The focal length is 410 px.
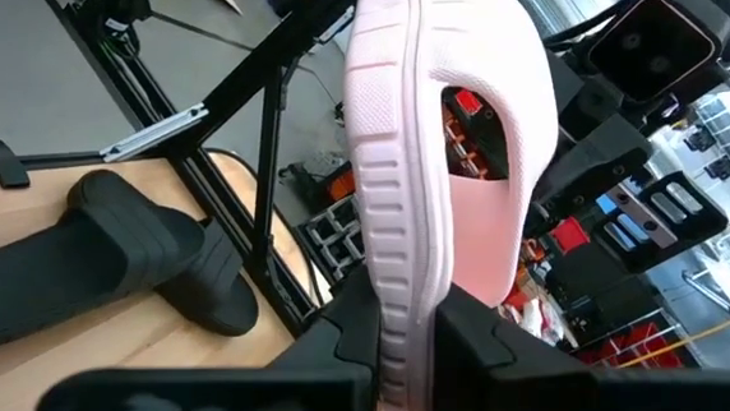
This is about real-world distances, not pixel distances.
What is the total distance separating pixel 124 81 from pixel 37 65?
5.173 feet

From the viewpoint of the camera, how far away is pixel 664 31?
20.9 cm

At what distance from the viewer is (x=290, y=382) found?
0.034 meters

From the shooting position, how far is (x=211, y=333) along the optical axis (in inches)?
19.91

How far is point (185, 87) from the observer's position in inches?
101.83

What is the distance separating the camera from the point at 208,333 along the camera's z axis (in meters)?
0.504

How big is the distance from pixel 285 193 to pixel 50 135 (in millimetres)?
1329

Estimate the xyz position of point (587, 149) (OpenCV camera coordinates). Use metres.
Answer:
(0.108, -0.027, 0.201)

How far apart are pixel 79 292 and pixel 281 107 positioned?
0.342 meters

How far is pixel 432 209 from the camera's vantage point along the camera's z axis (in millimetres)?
82

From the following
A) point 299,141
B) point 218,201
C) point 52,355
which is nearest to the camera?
point 52,355

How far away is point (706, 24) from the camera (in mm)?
200

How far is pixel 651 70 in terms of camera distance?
0.219 metres

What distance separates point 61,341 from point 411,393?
15.96 inches

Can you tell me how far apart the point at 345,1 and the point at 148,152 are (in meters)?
0.353

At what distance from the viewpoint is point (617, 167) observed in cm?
21.2

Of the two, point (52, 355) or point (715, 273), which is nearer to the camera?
point (52, 355)

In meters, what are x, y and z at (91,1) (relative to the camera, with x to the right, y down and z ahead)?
(-0.418, -0.311, 0.618)

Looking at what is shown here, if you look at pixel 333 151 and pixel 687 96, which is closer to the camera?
pixel 687 96

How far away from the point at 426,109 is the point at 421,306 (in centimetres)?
4.0

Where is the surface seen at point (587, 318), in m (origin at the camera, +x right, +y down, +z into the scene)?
(2.242, 1.139, 4.153)

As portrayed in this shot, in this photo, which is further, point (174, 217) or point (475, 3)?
point (174, 217)

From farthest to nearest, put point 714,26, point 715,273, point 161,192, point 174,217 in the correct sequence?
point 715,273, point 161,192, point 174,217, point 714,26
